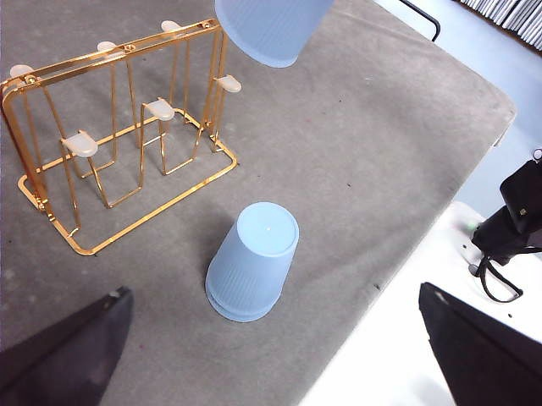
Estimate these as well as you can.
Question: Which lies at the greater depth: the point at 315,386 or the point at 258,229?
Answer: The point at 315,386.

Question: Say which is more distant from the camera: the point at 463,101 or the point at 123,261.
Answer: The point at 463,101.

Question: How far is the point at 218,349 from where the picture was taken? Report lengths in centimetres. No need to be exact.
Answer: 39 centimetres.

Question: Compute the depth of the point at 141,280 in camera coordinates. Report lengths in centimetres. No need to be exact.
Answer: 41 centimetres.

